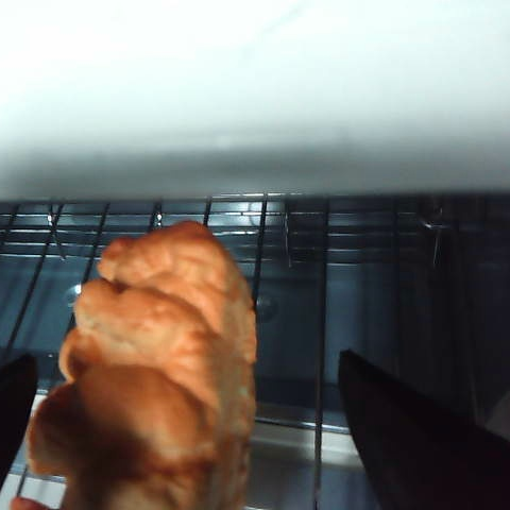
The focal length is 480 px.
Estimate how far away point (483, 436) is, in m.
0.080
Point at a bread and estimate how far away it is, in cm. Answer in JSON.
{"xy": [147, 425], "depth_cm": 9.3}
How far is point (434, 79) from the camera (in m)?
0.065
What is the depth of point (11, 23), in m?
0.068
